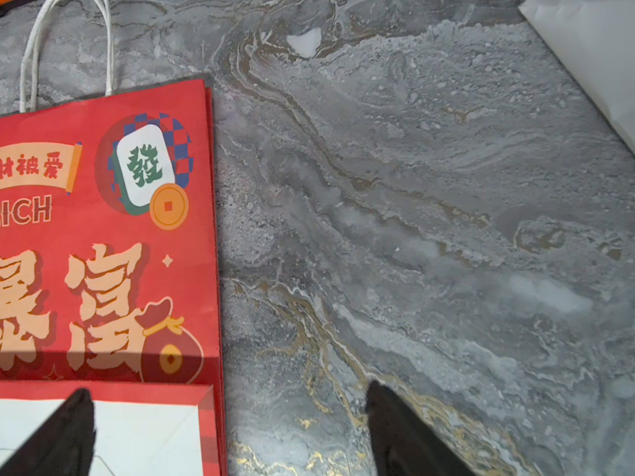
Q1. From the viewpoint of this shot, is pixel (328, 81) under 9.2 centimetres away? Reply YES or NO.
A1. NO

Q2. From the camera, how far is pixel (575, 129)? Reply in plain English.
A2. Relative to the camera, pixel (575, 129) sits at a depth of 21.4 centimetres.

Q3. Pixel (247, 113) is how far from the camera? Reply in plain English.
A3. Relative to the camera, pixel (247, 113) sits at a depth of 21.9 centimetres.

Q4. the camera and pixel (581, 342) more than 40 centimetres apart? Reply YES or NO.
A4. NO

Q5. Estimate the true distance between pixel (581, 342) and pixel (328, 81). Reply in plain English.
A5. Measured in 3D, the distance from pixel (581, 342) to pixel (328, 81) is 17.6 centimetres.

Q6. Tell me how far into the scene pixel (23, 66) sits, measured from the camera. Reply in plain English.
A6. From the lens, pixel (23, 66) is about 21.4 centimetres away.

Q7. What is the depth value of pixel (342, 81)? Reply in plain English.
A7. Seen from the camera, pixel (342, 81) lies at a depth of 21.9 centimetres.

